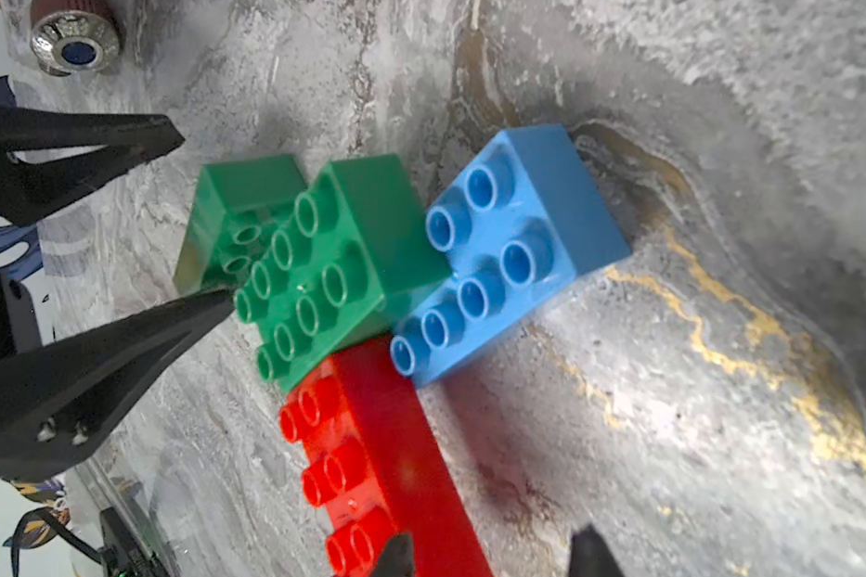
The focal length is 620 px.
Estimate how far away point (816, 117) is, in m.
0.102
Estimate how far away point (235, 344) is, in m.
0.284
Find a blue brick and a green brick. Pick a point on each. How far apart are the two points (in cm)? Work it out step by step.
Blue brick: at (523, 229), depth ≈ 12.2 cm
Green brick: at (350, 267), depth ≈ 13.5 cm
Gap in the image plane ≈ 3.8 cm
Depth gap = 13.5 - 12.2 = 1.3 cm
Total distance = √(gap in the image plane² + depth gap²) = √(3.8² + 1.3²) = 4.0 cm
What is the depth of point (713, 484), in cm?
12.5
